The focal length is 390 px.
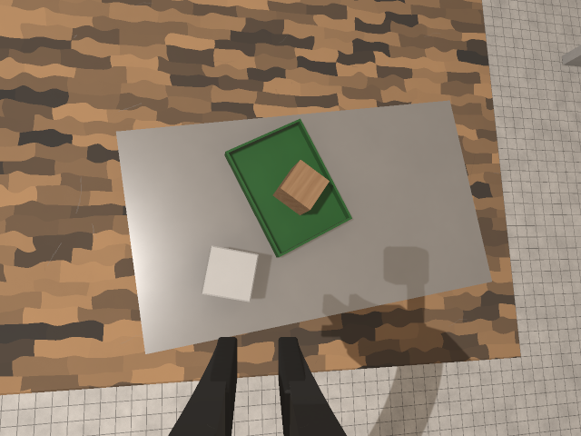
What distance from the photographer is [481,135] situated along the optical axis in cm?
46.6

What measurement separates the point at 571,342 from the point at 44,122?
1.470 meters

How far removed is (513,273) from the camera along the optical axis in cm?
121.4

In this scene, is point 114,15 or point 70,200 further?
point 114,15

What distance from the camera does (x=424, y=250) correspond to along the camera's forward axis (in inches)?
16.66

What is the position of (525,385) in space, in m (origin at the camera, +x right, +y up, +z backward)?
(0.675, -0.486, -1.170)

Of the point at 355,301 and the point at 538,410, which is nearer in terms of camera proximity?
the point at 355,301

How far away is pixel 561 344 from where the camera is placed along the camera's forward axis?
4.007 ft

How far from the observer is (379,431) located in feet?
3.413

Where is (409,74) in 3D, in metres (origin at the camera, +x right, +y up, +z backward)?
(0.135, 0.165, -0.454)

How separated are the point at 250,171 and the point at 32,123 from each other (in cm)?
20.8

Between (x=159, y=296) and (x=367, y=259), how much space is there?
21.0cm

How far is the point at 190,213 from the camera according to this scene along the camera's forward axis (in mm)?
365

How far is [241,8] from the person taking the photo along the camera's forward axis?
0.412m

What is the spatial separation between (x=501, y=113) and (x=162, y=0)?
121.3 cm

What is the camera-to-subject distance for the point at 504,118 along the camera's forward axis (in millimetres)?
1289

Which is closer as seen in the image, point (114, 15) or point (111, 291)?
point (111, 291)
